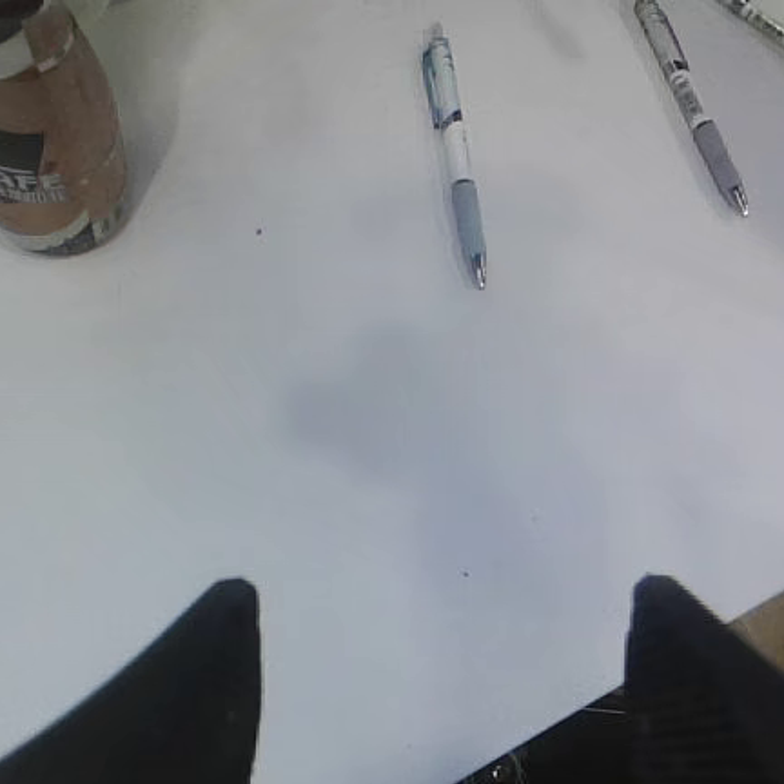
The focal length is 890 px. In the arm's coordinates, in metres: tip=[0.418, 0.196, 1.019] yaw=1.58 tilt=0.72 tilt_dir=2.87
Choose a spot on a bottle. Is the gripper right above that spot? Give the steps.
Bottle: at (26, 98)
Where the gripper would land: (289, 682)
Gap right in the picture ≈ -0.103 m
Gap up in the picture ≈ 0.179 m
Picture right, in the arm's axes = (cos(yaw), sin(yaw)) = (cos(1.58), sin(1.58)) = (-0.009, 1.000)
Picture up, in the arm's axes = (-sin(yaw), cos(yaw)) = (-1.000, -0.009)
Move = gap right × picture right + gap up × picture up = -0.103 × (-0.009, 1.000) + 0.179 × (-1.000, -0.009) = (-0.178, -0.105) m
Goal = tip + move = (0.418, 0.196) + (-0.178, -0.105) = (0.240, 0.091) m
Distance to move = √((-0.178)² + (-0.105)²) = 0.207 m
Lined up (within 0.02 m)? 0.207 ≥ 0.02, so no
